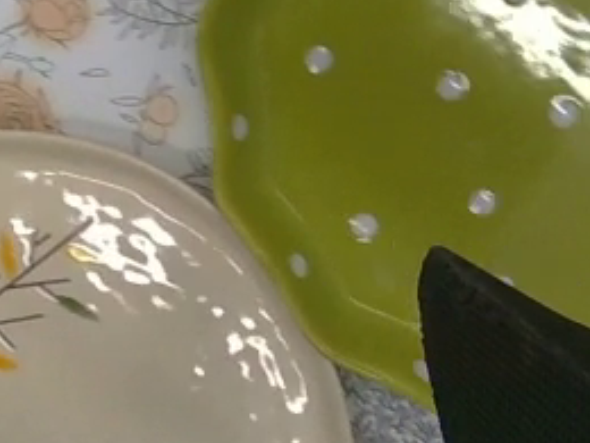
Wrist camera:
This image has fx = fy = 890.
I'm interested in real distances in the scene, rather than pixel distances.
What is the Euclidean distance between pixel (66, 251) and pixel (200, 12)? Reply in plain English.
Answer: The distance from pixel (66, 251) to pixel (200, 12) is 93 millimeters.
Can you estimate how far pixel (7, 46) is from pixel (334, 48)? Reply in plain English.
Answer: The estimated distance from pixel (7, 46) to pixel (334, 48) is 104 millimeters.
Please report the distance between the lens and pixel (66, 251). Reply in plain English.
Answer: Measured from the camera, pixel (66, 251) is 285 millimeters away.
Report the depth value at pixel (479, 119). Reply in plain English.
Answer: The camera is separated from pixel (479, 119) by 258 millimeters.
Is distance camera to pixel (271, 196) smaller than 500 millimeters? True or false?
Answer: true
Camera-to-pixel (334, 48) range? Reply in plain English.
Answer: From the lens, pixel (334, 48) is about 255 millimeters away.
